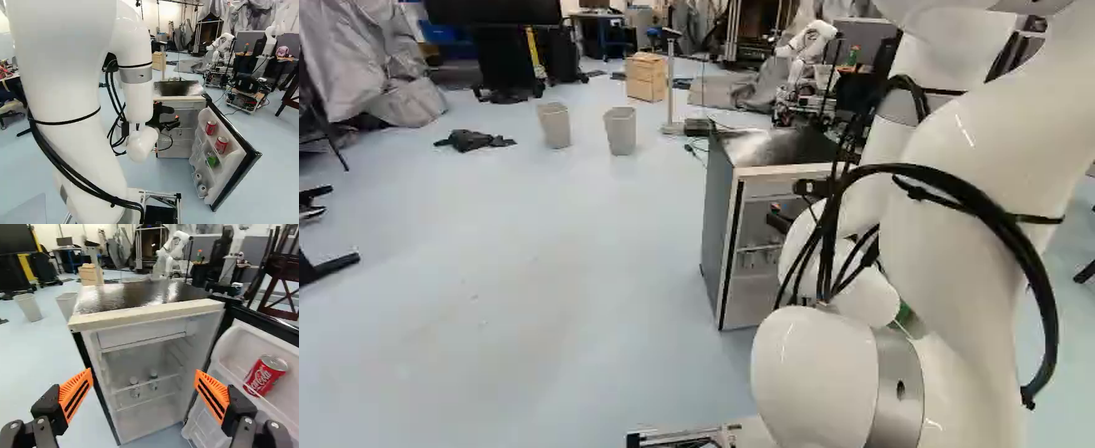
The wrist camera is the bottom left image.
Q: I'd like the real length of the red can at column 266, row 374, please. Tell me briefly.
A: I'd put the red can at column 266, row 374 at 107 mm.
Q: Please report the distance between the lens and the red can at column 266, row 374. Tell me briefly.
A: About 286 mm.
